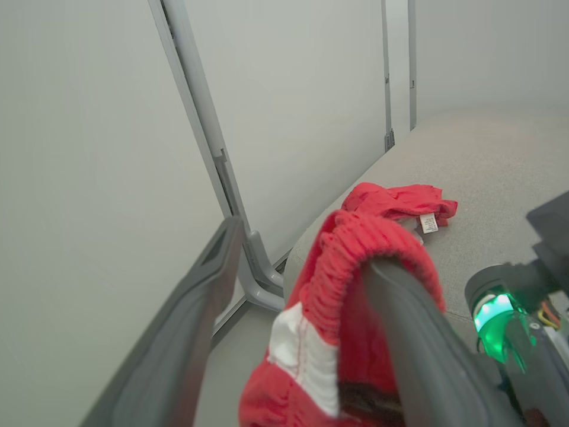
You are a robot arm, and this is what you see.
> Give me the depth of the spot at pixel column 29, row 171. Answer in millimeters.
Roughly 457 mm.
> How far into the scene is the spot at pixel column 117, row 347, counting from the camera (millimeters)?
Roughly 617 mm.
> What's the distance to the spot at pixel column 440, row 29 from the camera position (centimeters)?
Roughly 102 cm from the viewpoint.
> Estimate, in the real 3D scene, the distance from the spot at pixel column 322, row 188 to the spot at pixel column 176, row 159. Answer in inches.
Best guess: 23 in.
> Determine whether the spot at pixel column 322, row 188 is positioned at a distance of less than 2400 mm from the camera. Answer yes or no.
Yes
